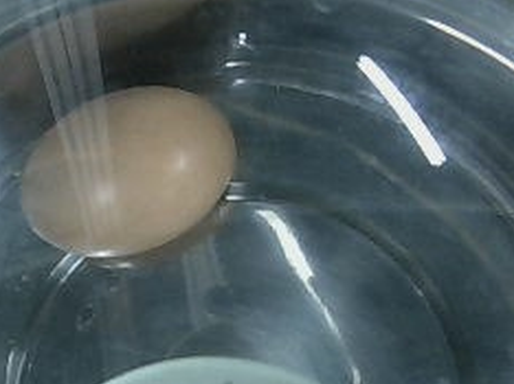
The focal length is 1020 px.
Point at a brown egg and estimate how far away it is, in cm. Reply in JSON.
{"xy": [135, 167], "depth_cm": 26.0}
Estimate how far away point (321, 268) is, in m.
0.284
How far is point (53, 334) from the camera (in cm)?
28.9
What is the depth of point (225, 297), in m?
0.288
